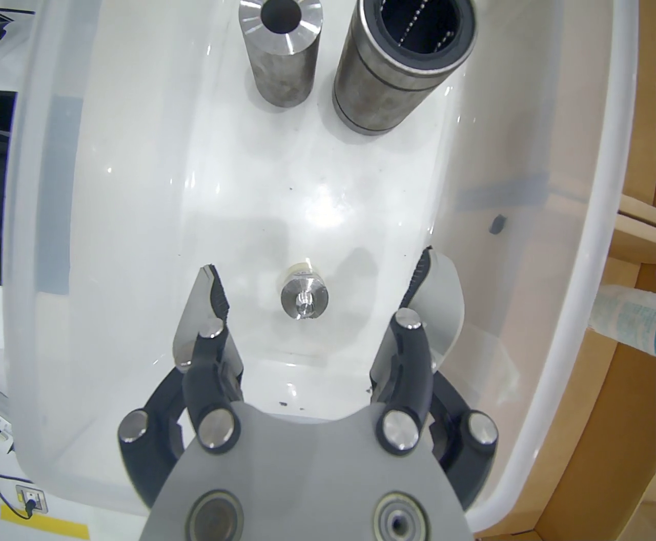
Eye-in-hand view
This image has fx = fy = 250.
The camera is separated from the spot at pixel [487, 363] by 118 millimeters.
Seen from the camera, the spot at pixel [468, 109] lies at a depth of 158 millimeters.
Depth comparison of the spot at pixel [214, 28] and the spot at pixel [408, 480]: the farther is the spot at pixel [214, 28].
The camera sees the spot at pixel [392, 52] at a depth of 91 millimeters.
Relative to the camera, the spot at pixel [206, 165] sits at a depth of 159 millimeters.
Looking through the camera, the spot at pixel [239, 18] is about 103 millimeters away.
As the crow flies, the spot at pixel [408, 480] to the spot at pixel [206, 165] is 181 millimeters.
